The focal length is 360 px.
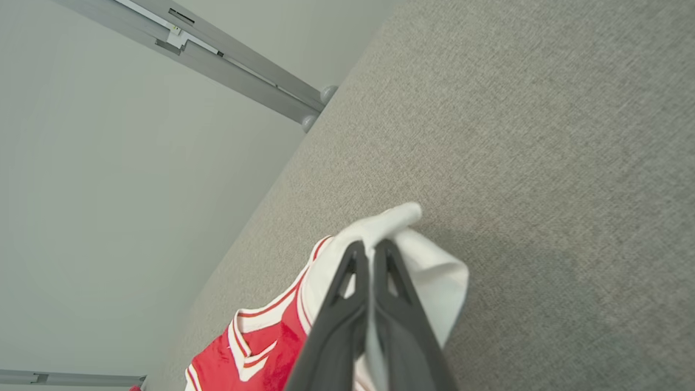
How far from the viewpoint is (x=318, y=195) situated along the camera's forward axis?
30.7cm

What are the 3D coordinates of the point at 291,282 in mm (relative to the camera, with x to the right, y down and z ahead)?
(-45, 70, 290)

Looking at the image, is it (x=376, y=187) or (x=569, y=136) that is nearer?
(x=569, y=136)

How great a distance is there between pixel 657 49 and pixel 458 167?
0.096 metres

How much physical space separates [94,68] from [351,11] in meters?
0.393

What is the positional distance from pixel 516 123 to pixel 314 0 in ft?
1.581

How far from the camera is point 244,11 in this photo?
0.551 m

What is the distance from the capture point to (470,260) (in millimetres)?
174

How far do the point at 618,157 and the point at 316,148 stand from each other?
248 mm

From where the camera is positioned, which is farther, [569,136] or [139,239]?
[139,239]

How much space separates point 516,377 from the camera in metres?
0.139

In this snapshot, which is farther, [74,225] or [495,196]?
[74,225]

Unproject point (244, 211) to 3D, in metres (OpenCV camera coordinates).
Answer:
(-0.218, 0.035, 0.780)

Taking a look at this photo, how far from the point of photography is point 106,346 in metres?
0.923

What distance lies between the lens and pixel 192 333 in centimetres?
44.2

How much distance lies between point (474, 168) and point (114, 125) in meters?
0.610

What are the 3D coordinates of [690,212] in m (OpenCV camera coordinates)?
(0.118, 0.006, 0.118)

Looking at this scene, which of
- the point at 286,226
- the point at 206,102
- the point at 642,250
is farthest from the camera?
the point at 206,102

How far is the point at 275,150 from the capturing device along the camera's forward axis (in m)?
0.712

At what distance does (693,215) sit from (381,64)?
243mm

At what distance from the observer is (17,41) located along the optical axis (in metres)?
0.495

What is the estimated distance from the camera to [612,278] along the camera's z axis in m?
0.127

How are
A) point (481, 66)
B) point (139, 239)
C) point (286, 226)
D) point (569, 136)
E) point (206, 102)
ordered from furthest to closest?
point (139, 239) > point (206, 102) > point (286, 226) > point (481, 66) > point (569, 136)
